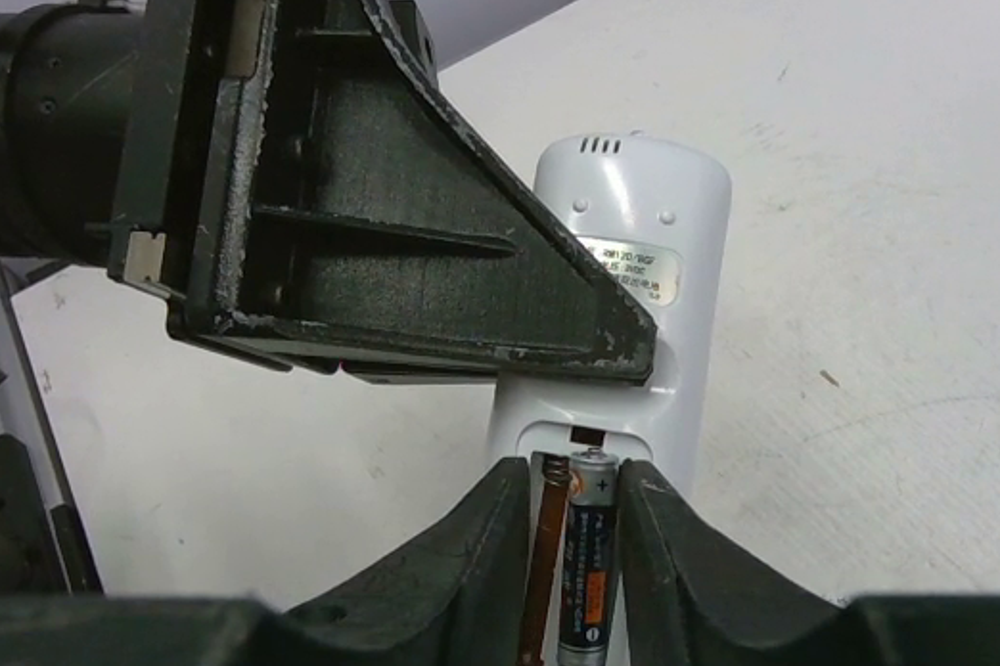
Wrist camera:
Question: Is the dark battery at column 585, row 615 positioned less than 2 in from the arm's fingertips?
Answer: yes

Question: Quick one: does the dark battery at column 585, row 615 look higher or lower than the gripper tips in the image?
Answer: lower

